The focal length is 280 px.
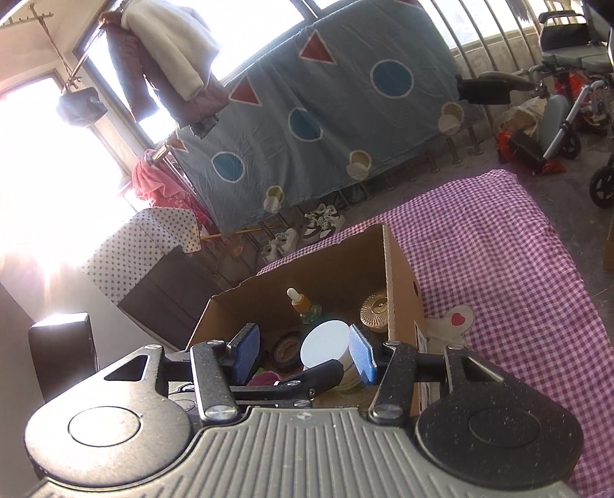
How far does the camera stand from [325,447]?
0.048 metres

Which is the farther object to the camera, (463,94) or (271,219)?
(271,219)

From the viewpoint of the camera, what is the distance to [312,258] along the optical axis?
13.86 inches

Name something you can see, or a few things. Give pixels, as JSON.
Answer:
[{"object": "white sticker", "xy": [421, 339]}]

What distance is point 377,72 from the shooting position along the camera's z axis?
1127 millimetres

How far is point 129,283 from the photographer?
102.0cm

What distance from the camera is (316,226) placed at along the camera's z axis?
1619mm

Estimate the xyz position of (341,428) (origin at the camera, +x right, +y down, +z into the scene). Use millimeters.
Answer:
(8, 36, 53)

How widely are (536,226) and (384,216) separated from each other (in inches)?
11.22

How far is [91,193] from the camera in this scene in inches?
59.31

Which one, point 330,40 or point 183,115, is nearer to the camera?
point 183,115

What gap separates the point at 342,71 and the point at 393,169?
0.617 metres

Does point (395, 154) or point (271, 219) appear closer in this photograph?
point (395, 154)

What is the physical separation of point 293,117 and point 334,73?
322 millimetres

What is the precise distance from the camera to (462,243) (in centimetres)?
35.2

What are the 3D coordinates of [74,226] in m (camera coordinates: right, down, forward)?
(-1.403, -0.213, 1.321)

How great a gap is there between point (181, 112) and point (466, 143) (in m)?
1.422

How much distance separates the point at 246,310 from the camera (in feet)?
1.448
